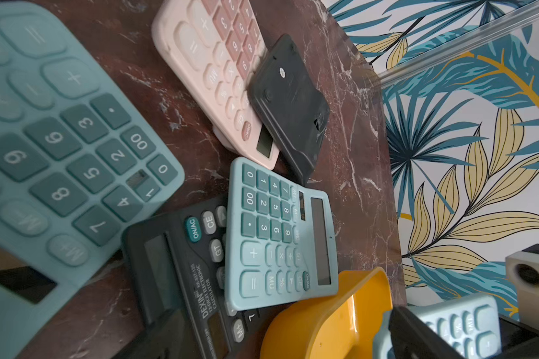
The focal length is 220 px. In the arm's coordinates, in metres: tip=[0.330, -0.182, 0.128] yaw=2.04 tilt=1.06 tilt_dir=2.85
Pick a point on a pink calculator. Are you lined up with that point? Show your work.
Pink calculator: pixel (206, 37)
Spot straight below the gripper: (188, 291)
Error right in the picture: about -0.018 m, ignoring height (the point only appears right of the landing spot because of the viewpoint)
Error up in the picture: about 0.158 m
Picture right, in the arm's axes = (cos(yaw), sin(yaw)) = (cos(2.04), sin(2.04)) = (-0.452, 0.892)
Picture up, in the arm's axes = (-sin(yaw), cos(yaw)) = (-0.892, -0.452)
Move = error right * picture right + error up * picture up = -0.018 * (-0.452, 0.892) + 0.158 * (-0.892, -0.452) = (-0.133, -0.087) m
Goal = tip + move = (0.330, -0.182) + (-0.133, -0.087) = (0.197, -0.269) m
Distance to move = sqrt((-0.133)^2 + (-0.087)^2) = 0.159 m
Lined up (within 0.02 m)? 0.159 >= 0.02, so no
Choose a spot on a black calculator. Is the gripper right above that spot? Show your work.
Black calculator: pixel (172, 246)
Spot straight below the gripper: (188, 291)
Error right in the picture: about -0.013 m
Error up in the picture: about 0.029 m
Picture right, in the arm's axes = (cos(yaw), sin(yaw)) = (cos(2.04), sin(2.04)) = (-0.452, 0.892)
Picture up, in the arm's axes = (-sin(yaw), cos(yaw)) = (-0.892, -0.452)
Move = error right * picture right + error up * picture up = -0.013 * (-0.452, 0.892) + 0.029 * (-0.892, -0.452) = (-0.020, -0.025) m
Goal = tip + move = (0.330, -0.182) + (-0.020, -0.025) = (0.310, -0.207) m
Distance to move = sqrt((-0.020)^2 + (-0.025)^2) = 0.032 m
Lined up (within 0.02 m)? 0.032 >= 0.02, so no
